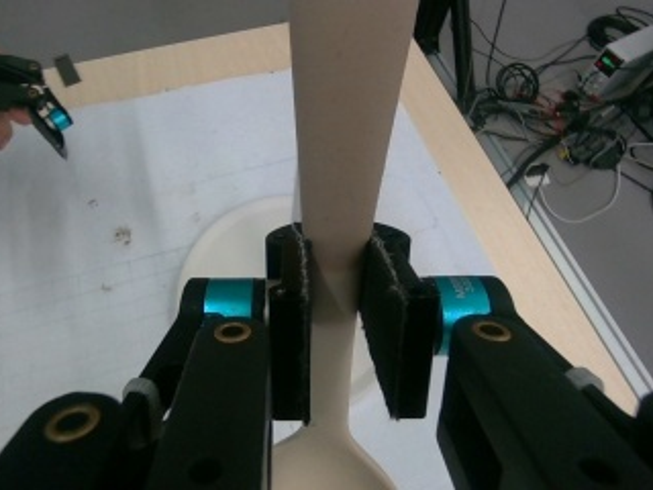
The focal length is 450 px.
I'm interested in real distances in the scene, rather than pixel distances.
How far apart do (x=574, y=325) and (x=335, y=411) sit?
1.187 ft

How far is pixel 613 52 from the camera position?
141.4 centimetres

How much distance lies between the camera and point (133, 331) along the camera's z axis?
37.5 cm

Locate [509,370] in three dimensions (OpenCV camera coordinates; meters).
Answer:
(0.025, 0.017, 0.063)

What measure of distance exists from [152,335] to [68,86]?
341mm

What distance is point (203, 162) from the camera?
1.518 ft

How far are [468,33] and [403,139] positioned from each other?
3.377ft

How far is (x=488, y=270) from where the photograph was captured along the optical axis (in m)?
0.440

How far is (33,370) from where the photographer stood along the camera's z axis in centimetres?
35.0

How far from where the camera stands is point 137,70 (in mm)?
530

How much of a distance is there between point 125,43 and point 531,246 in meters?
1.520

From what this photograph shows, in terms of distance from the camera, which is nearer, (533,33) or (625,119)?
(625,119)

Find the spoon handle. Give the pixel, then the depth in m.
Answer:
(345,123), 0.076 m

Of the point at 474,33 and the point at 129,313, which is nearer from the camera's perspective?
the point at 129,313

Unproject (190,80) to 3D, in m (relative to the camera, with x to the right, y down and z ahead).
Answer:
(-0.166, -0.201, 0.529)

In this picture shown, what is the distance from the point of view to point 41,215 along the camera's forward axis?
414 mm

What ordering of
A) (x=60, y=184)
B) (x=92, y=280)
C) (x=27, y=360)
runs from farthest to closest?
(x=60, y=184) → (x=92, y=280) → (x=27, y=360)

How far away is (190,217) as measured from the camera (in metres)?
0.432
